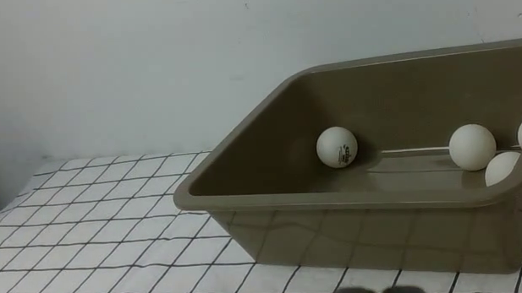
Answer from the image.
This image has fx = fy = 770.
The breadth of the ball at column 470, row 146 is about 4 cm.
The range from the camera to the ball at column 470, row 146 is 65 cm.
